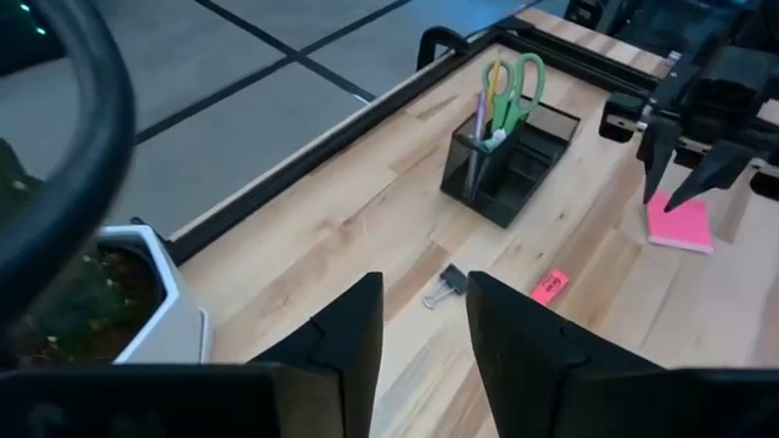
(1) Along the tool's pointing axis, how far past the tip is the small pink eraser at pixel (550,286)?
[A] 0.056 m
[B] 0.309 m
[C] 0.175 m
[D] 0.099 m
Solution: [B] 0.309 m
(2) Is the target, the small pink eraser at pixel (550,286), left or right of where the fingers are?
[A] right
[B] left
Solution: [A] right
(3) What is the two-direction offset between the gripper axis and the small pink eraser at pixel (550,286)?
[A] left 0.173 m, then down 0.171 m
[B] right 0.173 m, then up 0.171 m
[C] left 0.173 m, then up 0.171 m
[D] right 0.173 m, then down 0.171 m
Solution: [D] right 0.173 m, then down 0.171 m
